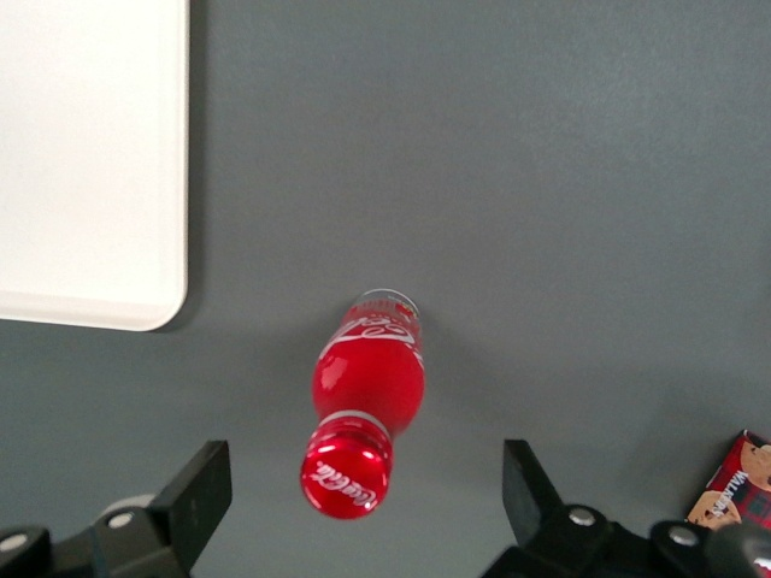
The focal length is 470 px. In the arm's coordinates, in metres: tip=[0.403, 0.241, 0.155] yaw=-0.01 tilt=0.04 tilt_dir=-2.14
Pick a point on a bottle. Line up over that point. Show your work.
Bottle: pixel (368, 376)
Going straight down, the gripper lands at: (361, 448)
Gap right in the picture ≈ 0.000 m
Gap up in the picture ≈ 0.010 m
Picture right, in the arm's axes = (cos(yaw), sin(yaw)) = (cos(-0.01), sin(-0.01)) = (1.000, -0.010)
Picture up, in the arm's axes = (-sin(yaw), cos(yaw)) = (0.010, 1.000)
Move = gap right * picture right + gap up * picture up = 0.000 * (1.000, -0.010) + 0.010 * (0.010, 1.000) = (0.000, 0.010) m
Goal = tip + move = (0.403, 0.241) + (0.000, 0.010) = (0.403, 0.251) m
Length of the move = sqrt(0.000^2 + 0.010^2) = 0.010 m
Lined up before the move (within 0.02 m)? 0.010 < 0.02, so yes
